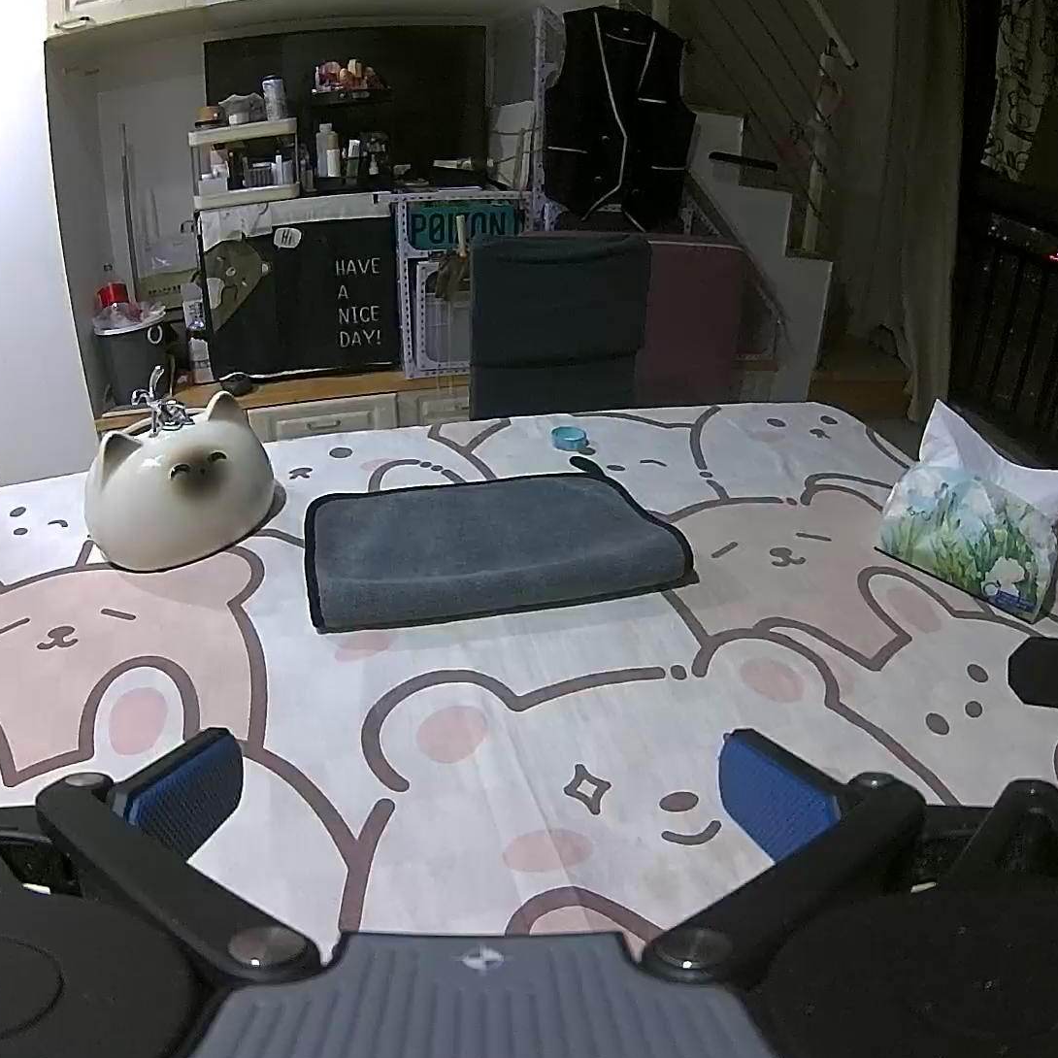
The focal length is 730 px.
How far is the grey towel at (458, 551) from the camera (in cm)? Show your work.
True size ~ 30.2 cm
Edge pixels: (306, 566), (678, 530)
Size in the image = sqrt((678 - 306)**2 + (566 - 530)**2) = 374 px
Distance = focal length * true size / size in the image = 730 * 30.2 / 374 = 58.9 cm
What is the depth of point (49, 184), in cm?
162.9
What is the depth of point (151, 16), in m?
1.450
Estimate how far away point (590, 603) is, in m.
0.560
